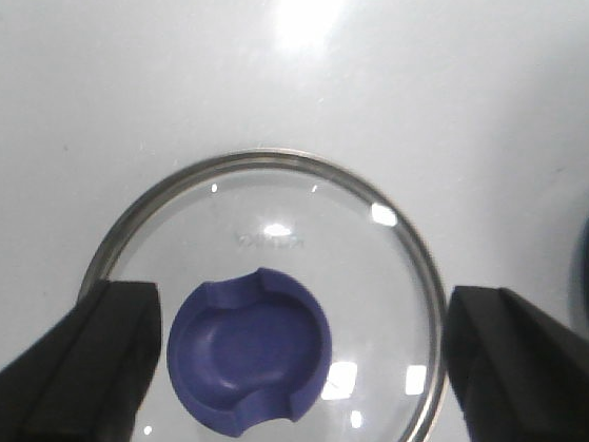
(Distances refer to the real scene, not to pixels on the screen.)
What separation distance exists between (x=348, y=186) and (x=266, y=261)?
5.4cm

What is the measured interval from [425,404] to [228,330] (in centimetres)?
10.4

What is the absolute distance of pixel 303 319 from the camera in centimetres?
19.8

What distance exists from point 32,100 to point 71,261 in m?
0.085

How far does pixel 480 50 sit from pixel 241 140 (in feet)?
0.423

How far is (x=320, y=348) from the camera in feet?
0.636

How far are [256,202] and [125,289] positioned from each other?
15.7 cm

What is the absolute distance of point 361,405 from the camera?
243 millimetres

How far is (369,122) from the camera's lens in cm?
25.7

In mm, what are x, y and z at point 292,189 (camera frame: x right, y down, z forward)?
(-1, -16, 254)

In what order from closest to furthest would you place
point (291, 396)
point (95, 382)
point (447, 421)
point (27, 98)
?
point (95, 382) < point (291, 396) < point (447, 421) < point (27, 98)

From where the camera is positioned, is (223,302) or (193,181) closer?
(223,302)

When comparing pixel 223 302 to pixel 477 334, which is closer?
pixel 477 334

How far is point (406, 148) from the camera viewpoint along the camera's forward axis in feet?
0.836

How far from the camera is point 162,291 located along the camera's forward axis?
25.2 centimetres

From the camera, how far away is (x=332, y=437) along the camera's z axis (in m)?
0.242

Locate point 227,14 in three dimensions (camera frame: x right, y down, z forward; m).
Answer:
(-0.035, -0.107, 0.264)

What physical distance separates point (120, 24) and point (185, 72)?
4.3 centimetres

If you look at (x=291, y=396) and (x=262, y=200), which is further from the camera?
(x=262, y=200)

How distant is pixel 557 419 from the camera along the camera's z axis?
74 mm

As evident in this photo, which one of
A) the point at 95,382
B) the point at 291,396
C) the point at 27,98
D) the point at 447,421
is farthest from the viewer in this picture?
the point at 27,98

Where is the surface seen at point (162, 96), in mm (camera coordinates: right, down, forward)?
(-67, -63, 262)

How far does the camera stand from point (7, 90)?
0.265 m
